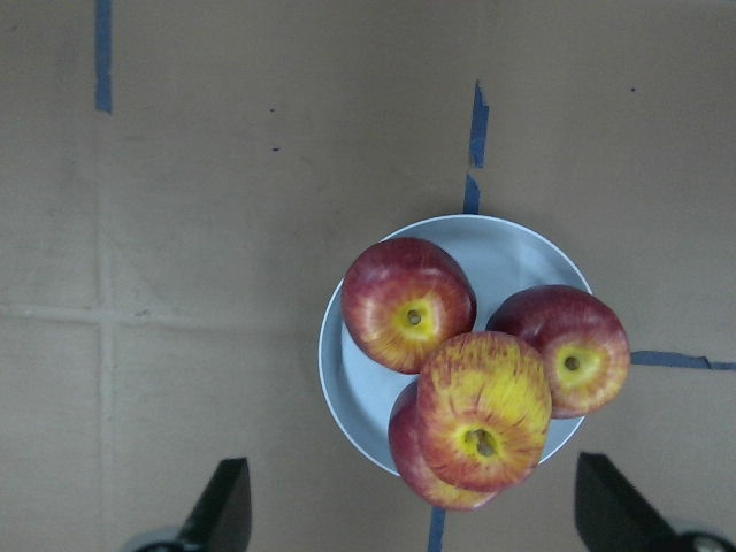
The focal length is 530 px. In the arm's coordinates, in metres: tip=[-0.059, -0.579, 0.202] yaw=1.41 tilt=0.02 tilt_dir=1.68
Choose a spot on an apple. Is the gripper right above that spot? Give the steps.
Apple: pixel (579, 336)
Where the gripper would land: (391, 363)
Gap right in the picture ≈ 0.099 m
Gap up in the picture ≈ 0.013 m
Picture right, in the arm's axes = (cos(yaw), sin(yaw)) = (cos(1.41), sin(1.41)) = (0.160, 0.987)
Picture up, in the arm's axes = (-sin(yaw), cos(yaw)) = (-0.987, 0.160)
Move = gap right × picture right + gap up × picture up = 0.099 × (0.160, 0.987) + 0.013 × (-0.987, 0.160) = (0.003, 0.100) m
Goal = tip + move = (-0.059, -0.579) + (0.003, 0.100) = (-0.056, -0.479) m
Distance to move = √(0.003² + 0.100²) = 0.100 m
Lined up (within 0.02 m)? 0.100 ≥ 0.02, so no
